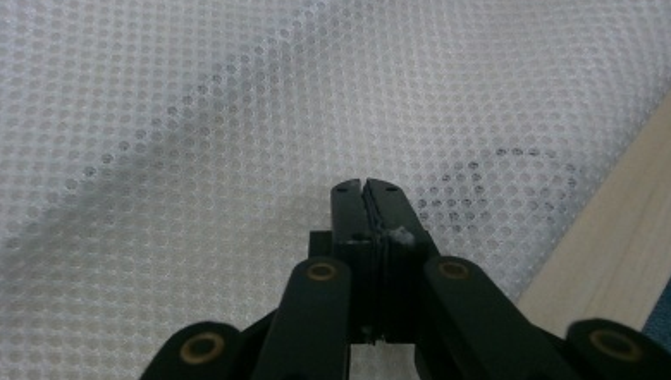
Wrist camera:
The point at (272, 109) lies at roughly 14.2 centimeters from the camera.
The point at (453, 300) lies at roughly 6.3 centimeters from the camera.
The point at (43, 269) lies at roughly 12.1 centimeters from the camera.
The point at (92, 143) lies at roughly 13.1 centimeters from the camera.
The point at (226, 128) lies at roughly 13.7 centimeters from the camera.
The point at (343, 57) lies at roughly 15.0 centimeters from the camera.
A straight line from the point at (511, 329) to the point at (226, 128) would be 11.4 centimeters long.
